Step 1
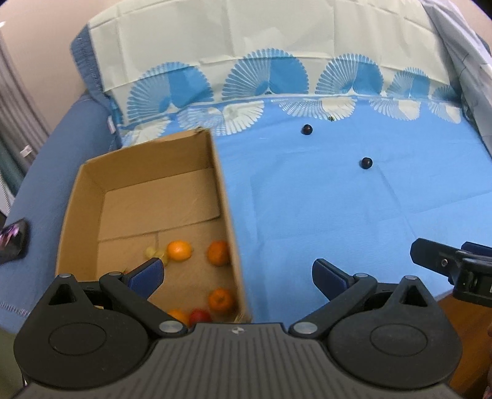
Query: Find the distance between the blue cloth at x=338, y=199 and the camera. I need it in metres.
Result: 0.440 meters.
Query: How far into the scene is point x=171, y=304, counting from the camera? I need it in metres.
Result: 0.329 meters.
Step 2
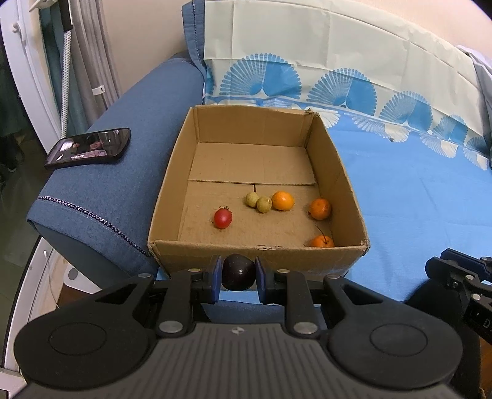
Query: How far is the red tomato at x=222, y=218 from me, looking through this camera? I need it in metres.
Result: 0.379 meters.
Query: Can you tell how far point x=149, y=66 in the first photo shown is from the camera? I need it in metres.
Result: 0.529 meters.
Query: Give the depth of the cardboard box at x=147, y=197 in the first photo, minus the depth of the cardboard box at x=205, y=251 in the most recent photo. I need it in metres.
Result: 0.195 meters.
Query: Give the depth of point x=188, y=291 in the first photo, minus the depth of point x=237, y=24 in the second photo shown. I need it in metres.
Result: -0.217 meters.
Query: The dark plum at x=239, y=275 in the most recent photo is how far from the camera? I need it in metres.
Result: 0.133 meters.
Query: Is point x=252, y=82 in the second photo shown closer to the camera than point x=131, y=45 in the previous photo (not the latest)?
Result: No.
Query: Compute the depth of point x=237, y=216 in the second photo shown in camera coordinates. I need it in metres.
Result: 0.413 meters.
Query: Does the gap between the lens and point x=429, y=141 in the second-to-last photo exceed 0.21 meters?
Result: Yes.
